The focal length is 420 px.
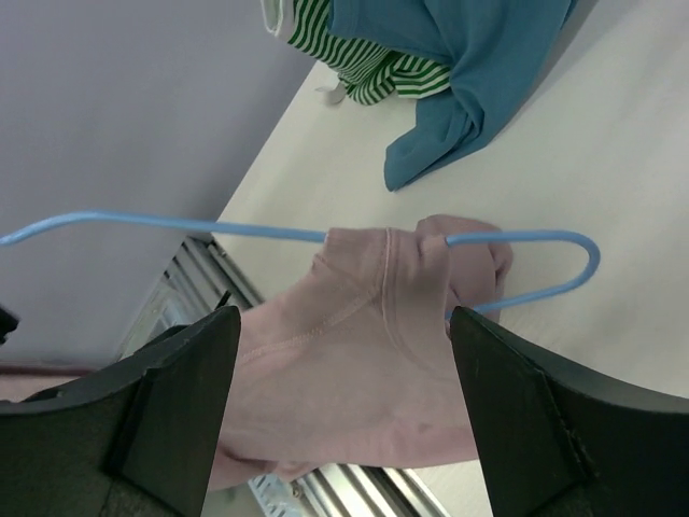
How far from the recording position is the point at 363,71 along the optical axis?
44.8 cm

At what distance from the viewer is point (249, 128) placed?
66.6 cm

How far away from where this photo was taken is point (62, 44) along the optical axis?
0.472 m

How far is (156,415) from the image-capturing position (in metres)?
0.090

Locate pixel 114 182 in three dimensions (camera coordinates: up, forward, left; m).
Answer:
(0.113, 0.587, 0.329)

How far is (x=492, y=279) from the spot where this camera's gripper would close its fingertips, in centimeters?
25.4

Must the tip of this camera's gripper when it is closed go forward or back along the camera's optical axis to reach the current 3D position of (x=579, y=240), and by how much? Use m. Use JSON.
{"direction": "forward", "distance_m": 0.192}

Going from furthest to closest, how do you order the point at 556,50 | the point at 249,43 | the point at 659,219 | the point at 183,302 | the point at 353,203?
the point at 183,302 → the point at 249,43 → the point at 353,203 → the point at 556,50 → the point at 659,219

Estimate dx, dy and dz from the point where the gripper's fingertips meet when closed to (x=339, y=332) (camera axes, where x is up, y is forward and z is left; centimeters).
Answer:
(-1.0, 2.8, 0.2)

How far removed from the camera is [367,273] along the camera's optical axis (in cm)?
14.6

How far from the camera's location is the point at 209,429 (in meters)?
0.122

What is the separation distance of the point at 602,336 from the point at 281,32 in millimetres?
340

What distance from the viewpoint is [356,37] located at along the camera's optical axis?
0.351 m

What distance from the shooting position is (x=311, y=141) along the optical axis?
586mm

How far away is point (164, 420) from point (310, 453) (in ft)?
1.120

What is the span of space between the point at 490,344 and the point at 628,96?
1.168 feet

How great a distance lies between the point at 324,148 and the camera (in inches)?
22.34

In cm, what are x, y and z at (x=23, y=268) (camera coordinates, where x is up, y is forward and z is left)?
(-0.8, 57.4, 44.9)

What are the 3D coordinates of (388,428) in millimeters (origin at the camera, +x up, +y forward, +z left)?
(-140, 358, -33)

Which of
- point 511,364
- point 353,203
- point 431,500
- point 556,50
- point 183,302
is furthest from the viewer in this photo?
point 183,302

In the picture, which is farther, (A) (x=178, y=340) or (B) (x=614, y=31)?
(B) (x=614, y=31)

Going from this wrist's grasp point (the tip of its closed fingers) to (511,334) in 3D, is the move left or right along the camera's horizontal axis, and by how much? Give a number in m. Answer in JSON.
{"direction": "right", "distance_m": 0.048}

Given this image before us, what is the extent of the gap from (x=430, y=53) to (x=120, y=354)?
69.1 centimetres

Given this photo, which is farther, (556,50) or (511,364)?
(556,50)

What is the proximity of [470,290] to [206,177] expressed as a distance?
1.557 feet

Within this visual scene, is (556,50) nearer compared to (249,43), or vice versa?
(556,50)

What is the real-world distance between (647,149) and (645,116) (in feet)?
0.099
